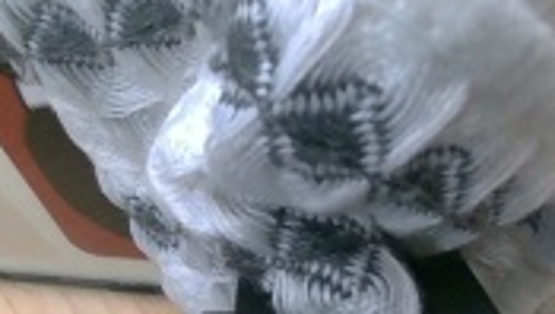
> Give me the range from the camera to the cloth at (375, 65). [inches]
2.7 in.
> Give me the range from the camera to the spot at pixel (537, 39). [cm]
6.7 cm.
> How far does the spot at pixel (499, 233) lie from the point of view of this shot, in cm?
8.8 cm.
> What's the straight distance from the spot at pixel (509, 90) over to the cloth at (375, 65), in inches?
0.5 in.
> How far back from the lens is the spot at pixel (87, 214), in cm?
13.7 cm.
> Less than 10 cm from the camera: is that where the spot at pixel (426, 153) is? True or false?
True.
